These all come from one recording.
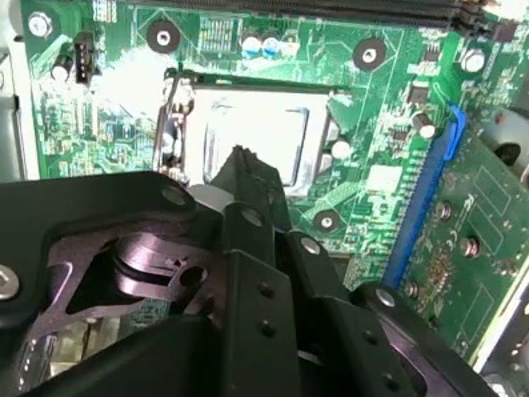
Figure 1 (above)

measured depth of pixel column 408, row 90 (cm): 20.9
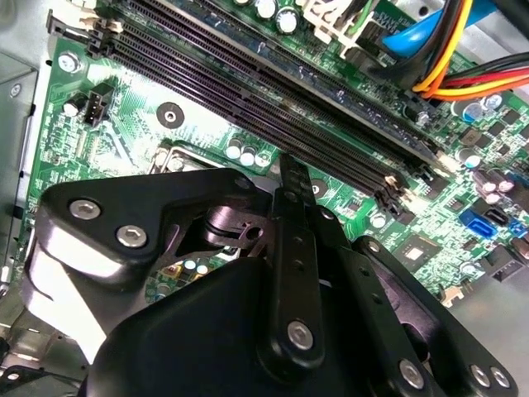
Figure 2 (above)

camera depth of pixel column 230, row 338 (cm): 6.5
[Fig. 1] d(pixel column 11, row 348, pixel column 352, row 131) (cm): 17.1
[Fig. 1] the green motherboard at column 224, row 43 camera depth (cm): 19.2
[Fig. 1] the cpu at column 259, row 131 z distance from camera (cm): 20.6
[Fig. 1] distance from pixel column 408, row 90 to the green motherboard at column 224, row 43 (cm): 7.3
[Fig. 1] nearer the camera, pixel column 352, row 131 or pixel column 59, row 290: pixel column 59, row 290
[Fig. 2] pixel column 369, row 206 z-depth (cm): 16.7
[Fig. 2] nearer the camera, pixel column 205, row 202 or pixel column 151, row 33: pixel column 205, row 202
